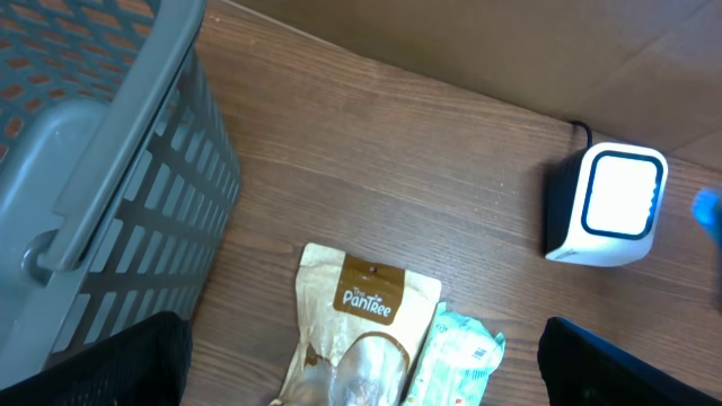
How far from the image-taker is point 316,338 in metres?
0.355

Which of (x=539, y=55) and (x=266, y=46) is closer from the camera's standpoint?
(x=539, y=55)

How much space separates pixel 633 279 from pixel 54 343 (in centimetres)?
52.0

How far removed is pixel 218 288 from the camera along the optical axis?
393 mm

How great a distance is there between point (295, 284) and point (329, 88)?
23.9cm

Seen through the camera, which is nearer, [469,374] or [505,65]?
[469,374]

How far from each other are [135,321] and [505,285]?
14.01 inches

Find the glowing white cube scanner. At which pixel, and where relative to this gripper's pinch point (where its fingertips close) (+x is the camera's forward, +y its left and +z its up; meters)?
[615,203], offset (0.265, -0.252, 0.034)

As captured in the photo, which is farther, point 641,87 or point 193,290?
point 641,87

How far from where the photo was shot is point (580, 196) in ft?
1.187

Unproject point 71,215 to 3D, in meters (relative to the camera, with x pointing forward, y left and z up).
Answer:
(0.142, 0.113, -0.005)

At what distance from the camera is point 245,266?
40.0 cm

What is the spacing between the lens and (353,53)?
465 mm

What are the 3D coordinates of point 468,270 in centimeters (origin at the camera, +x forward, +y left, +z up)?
(41.3, -12.0, -7.4)

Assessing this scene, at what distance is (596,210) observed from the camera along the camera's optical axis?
361 mm

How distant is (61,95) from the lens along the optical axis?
392 mm

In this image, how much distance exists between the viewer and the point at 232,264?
0.399 m

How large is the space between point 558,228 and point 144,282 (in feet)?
1.255
